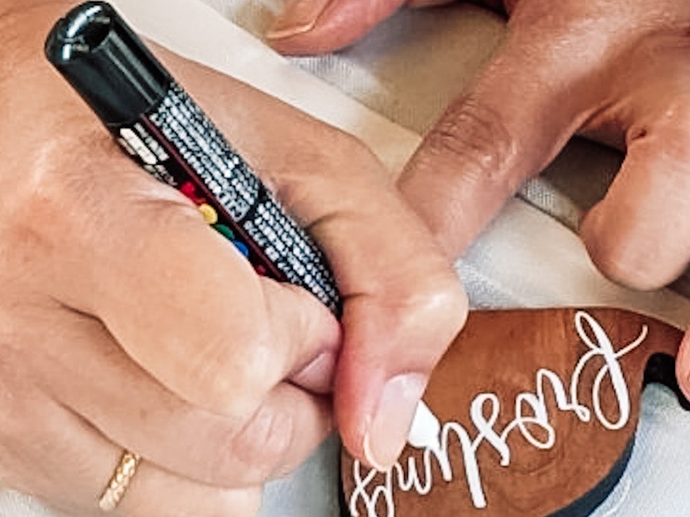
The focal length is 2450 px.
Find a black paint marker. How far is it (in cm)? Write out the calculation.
Position in the image: (191, 153)
Endpoints: (65, 16), (436, 436)
Size in the image = √((436 - 65)² + (436 - 16)²) = 560 px
True size ≈ 10.1 cm
Distance from the camera = focal length · true size / size in the image = 2450 · 10.1 / 560 = 44.2 cm
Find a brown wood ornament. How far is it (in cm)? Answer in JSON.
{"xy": [493, 478], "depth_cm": 51.0}
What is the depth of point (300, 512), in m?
0.524
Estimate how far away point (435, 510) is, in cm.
50.8
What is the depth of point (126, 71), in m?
0.419
